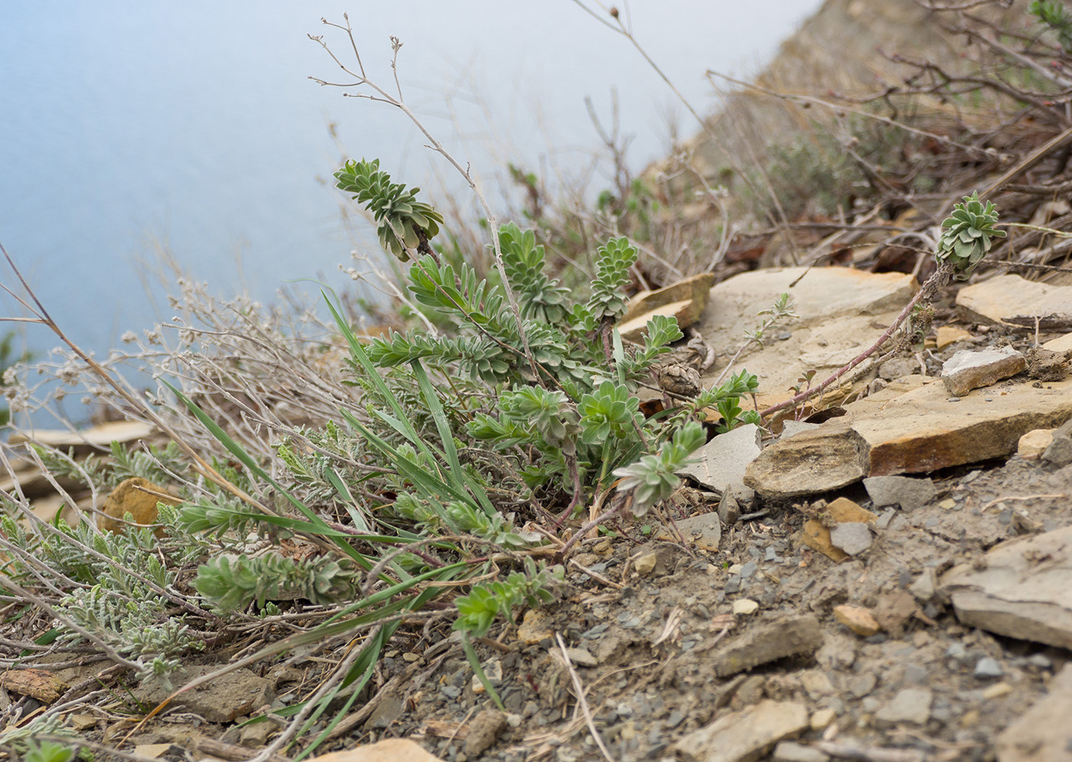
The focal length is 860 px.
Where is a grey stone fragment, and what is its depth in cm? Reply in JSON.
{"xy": [214, 694], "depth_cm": 39.3}
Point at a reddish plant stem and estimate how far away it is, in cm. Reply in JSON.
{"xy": [877, 344], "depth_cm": 46.2}
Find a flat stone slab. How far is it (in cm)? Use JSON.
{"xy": [817, 327], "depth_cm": 57.9}
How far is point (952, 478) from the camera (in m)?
0.372
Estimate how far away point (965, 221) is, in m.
0.426
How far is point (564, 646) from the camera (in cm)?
35.3
